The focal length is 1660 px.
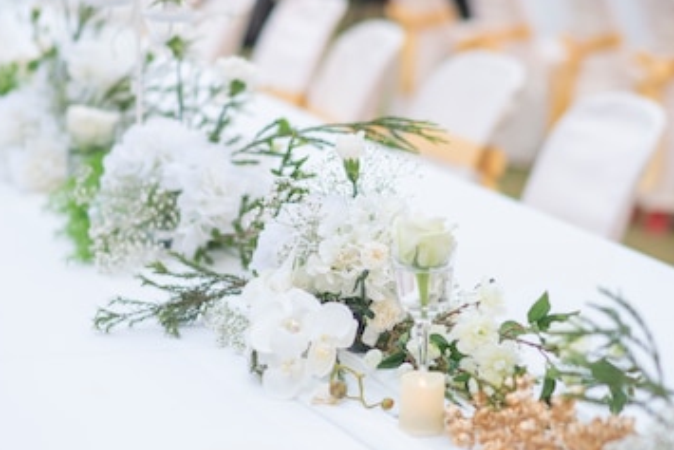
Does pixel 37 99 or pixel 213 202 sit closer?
pixel 213 202

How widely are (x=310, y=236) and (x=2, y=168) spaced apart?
1.44m

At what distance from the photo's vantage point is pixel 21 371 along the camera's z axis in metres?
2.16

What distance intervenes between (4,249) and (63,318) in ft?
1.42

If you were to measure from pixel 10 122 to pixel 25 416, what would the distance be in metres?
1.30

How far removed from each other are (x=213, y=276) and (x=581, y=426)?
0.71m

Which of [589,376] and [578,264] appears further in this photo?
[578,264]

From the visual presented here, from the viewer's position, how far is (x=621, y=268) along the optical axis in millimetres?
2711

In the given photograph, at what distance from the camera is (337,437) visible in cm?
196

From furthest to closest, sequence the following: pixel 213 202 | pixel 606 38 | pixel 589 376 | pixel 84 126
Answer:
pixel 606 38 > pixel 84 126 > pixel 213 202 > pixel 589 376

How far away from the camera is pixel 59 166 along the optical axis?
3137 millimetres

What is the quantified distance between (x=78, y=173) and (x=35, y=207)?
0.24 m

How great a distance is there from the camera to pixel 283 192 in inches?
94.1

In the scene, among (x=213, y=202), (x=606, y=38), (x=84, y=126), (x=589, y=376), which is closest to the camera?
(x=589, y=376)

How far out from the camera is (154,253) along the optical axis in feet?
8.56

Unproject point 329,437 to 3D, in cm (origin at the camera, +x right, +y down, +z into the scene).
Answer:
(-1, 25, 196)

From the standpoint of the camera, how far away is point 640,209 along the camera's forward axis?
6.18m

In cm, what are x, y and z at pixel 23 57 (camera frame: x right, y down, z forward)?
(-67, -36, 357)

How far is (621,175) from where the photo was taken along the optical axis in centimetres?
342

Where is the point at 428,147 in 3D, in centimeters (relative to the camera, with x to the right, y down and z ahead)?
(25, -21, 456)

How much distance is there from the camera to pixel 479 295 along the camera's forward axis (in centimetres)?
213

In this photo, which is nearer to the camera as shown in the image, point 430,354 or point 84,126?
point 430,354

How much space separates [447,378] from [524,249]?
2.60 ft
